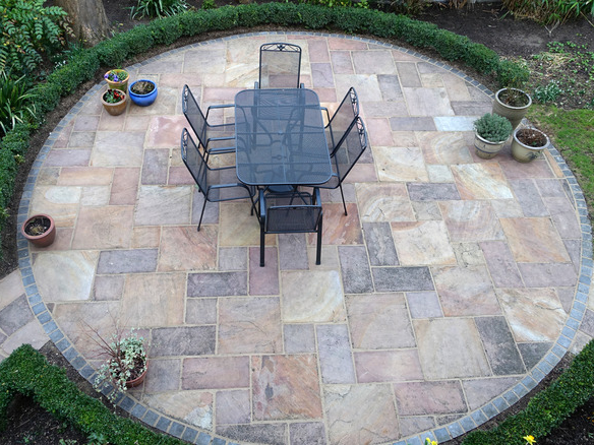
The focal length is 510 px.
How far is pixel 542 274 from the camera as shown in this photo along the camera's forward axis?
16.2 ft

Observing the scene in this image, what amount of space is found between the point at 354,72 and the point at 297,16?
1.38 m

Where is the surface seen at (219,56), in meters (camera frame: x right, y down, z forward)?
(-1.09, -2.32, 7.07)

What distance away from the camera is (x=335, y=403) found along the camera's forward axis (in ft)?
13.1

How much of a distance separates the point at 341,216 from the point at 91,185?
105 inches

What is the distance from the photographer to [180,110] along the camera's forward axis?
620 cm

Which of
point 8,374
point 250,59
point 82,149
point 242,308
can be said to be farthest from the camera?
point 250,59

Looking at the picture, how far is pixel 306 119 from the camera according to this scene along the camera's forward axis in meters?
5.02

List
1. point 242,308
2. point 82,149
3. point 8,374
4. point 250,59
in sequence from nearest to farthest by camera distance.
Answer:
point 8,374 → point 242,308 → point 82,149 → point 250,59

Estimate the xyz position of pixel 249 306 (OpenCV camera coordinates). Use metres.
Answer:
(-0.42, 0.74, 4.51)

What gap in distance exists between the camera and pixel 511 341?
14.6 ft

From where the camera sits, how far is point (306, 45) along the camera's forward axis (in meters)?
7.37

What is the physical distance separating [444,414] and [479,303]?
1133mm

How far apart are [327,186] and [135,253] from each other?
6.36 ft

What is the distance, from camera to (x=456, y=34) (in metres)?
7.62

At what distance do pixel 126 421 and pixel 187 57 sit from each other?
5.05m

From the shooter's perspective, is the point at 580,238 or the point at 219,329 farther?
the point at 580,238

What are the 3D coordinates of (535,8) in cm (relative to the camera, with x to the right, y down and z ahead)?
(366, -329, 797)

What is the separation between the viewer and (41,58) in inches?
251

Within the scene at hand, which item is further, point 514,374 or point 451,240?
point 451,240

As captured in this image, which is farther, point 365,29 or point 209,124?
point 365,29

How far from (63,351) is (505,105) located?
5.27 m

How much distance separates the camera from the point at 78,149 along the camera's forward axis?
5.71 meters
